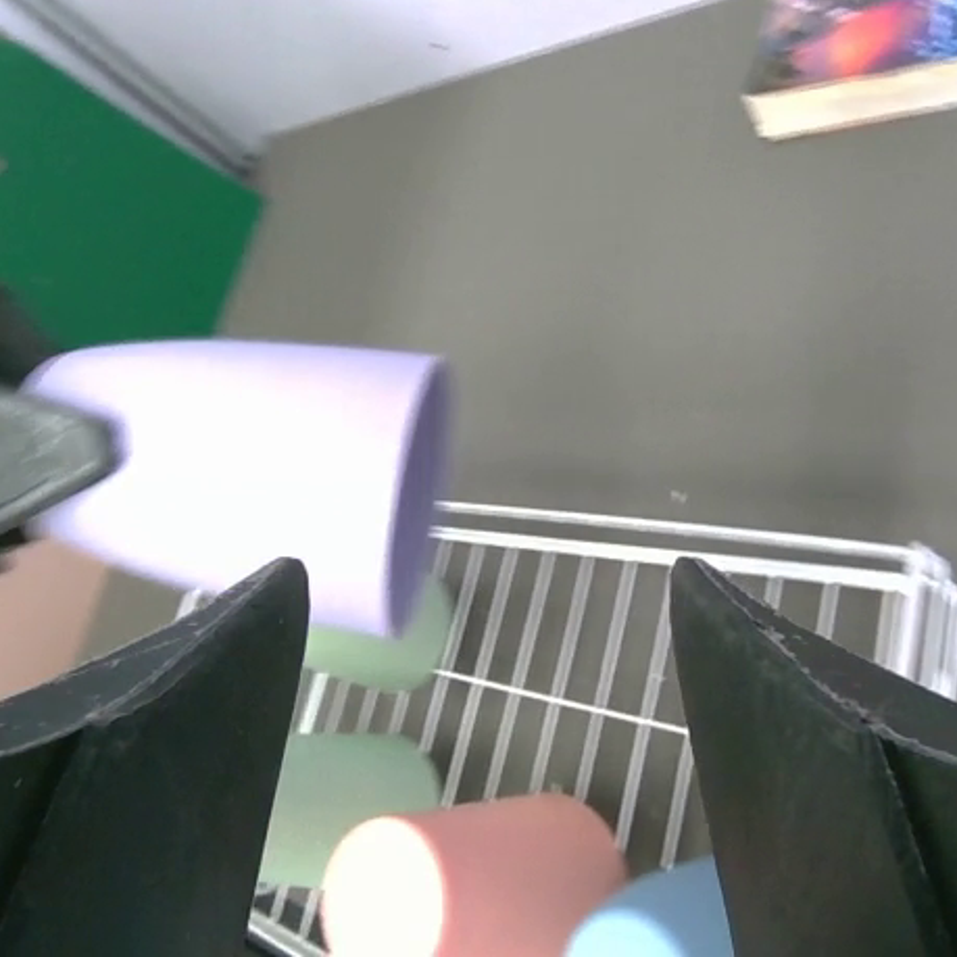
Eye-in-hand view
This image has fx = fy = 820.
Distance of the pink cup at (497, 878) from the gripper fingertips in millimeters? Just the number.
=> 223
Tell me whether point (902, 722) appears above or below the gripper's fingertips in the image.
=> below
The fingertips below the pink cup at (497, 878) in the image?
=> no
